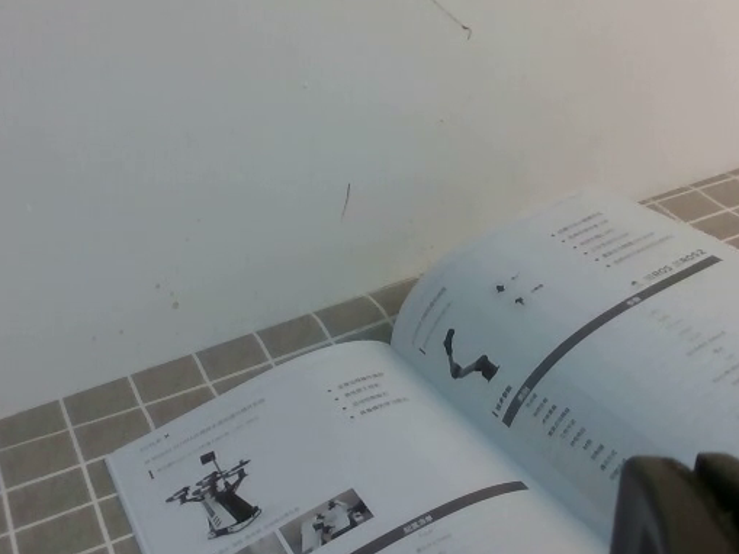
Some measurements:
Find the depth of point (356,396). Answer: 0.550 meters.
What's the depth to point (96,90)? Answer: Looks like 0.501 meters.
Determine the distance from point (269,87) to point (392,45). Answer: It's about 0.089 meters.
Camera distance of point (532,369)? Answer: Approximately 0.519 meters.
